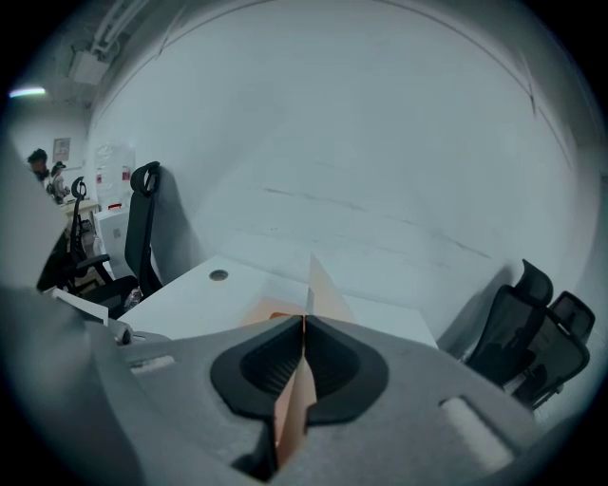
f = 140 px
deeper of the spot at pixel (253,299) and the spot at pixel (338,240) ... the spot at pixel (338,240)
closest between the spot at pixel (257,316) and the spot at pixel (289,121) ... the spot at pixel (257,316)
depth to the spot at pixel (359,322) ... 40 centimetres
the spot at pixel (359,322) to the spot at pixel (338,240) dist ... 27 centimetres
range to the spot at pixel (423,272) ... 44 centimetres
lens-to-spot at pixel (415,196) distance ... 38 centimetres
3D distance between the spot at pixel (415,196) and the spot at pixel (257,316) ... 56 centimetres
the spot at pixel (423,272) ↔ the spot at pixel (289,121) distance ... 71 centimetres
